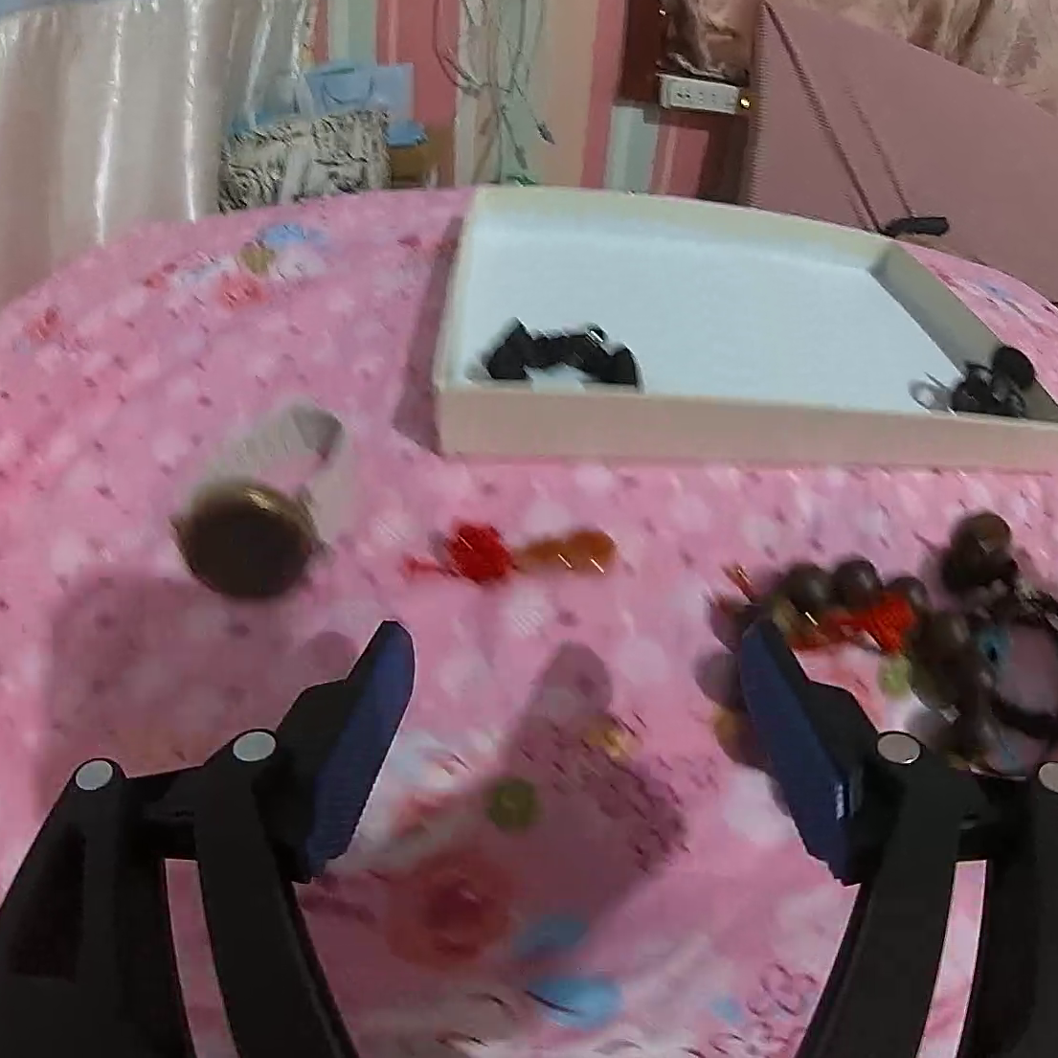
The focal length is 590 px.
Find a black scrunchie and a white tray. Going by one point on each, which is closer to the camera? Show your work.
Black scrunchie: at (565, 357), depth ~ 25.2 cm
White tray: at (747, 434), depth ~ 22.4 cm
Compare the depths: 22.4 < 25.2
Closer: white tray
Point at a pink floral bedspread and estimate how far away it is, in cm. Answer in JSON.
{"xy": [96, 410], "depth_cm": 20.7}
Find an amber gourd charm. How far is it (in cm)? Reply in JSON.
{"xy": [517, 553], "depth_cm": 19.0}
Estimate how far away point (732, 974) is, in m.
0.101
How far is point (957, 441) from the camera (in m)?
0.235
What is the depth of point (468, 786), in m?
0.135
